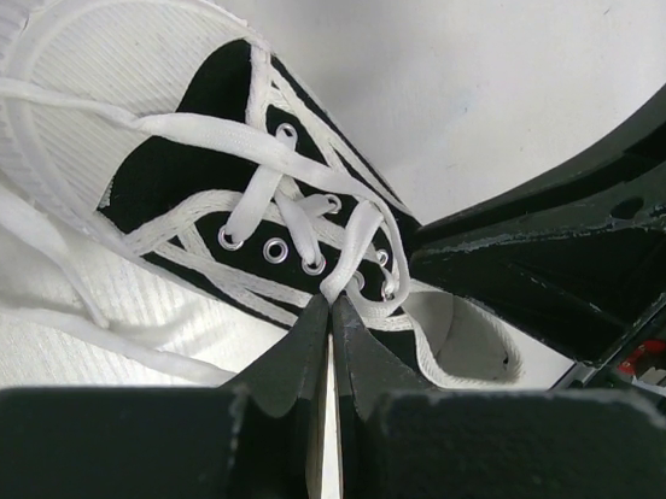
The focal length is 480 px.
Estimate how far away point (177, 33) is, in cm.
14.2
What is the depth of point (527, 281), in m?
0.178
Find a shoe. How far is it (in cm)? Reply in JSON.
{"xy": [147, 118], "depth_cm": 14.0}
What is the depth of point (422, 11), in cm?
25.9
